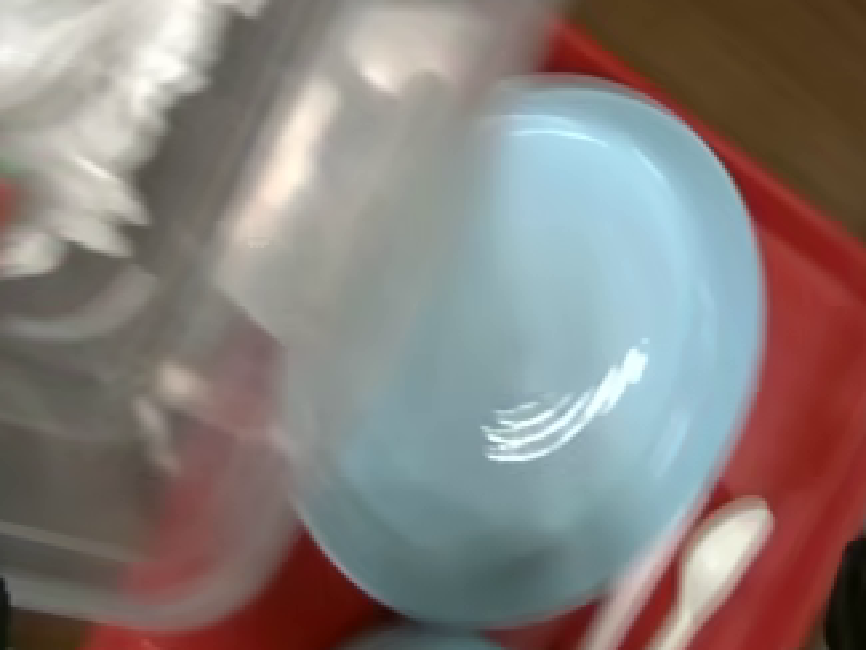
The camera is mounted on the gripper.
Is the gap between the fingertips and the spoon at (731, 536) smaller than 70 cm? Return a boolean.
true
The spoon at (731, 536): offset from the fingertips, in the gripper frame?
right 12.9 cm, down 17.9 cm, forward 20.1 cm
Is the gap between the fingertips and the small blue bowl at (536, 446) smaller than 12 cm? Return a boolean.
false
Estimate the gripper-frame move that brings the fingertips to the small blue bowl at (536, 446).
right 4.3 cm, down 11.9 cm, forward 18.2 cm
